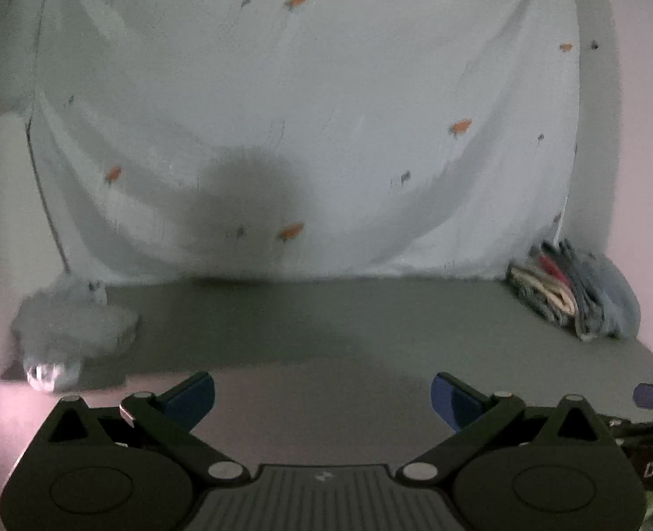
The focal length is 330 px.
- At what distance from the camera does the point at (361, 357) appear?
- 58.8 centimeters
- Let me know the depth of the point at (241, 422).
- 43.5 centimeters
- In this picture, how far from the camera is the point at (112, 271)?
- 77.5 centimeters
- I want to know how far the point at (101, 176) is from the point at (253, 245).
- 45.6 centimeters
